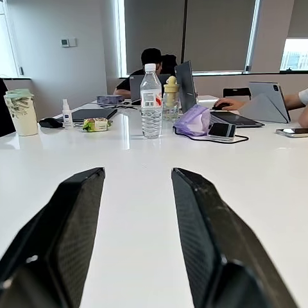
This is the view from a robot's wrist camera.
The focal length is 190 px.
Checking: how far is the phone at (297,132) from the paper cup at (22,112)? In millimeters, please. 873 millimeters
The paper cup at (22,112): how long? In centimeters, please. 15.5 centimeters
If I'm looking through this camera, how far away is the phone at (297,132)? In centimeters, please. 60.6 centimeters
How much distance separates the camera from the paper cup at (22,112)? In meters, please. 0.624 meters
